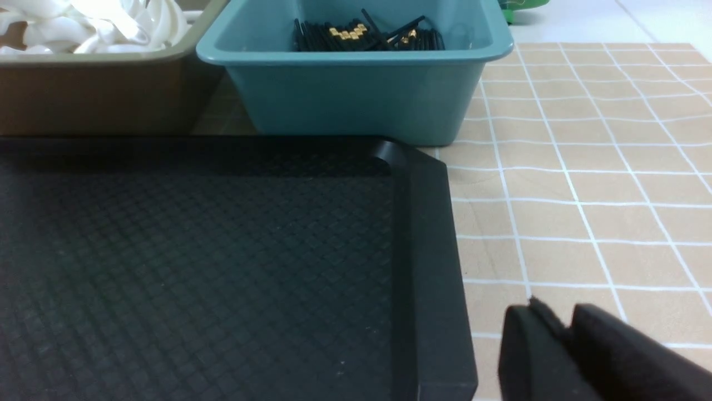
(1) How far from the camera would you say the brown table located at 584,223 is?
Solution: about 35.3 cm
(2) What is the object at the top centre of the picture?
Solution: It is a blue-green plastic bin.
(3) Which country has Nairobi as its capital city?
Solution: Nairobi is the capital city of Kenya.
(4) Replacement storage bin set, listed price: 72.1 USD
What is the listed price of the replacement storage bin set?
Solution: The listed price of the replacement storage bin set is 72.1 USD.
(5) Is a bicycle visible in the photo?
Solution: No, there is no bicycle visible in the photo.
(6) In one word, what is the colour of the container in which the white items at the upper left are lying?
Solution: Brown
